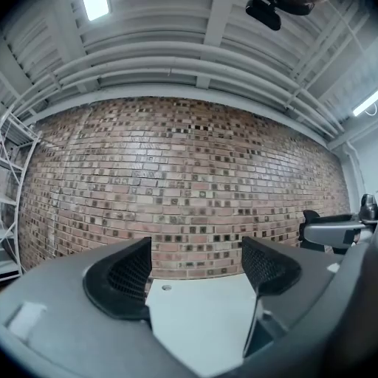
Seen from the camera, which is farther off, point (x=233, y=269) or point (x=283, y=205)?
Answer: Point (x=283, y=205)
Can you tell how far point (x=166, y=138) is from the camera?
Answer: 82.6 centimeters
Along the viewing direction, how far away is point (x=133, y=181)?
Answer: 72.8 centimeters
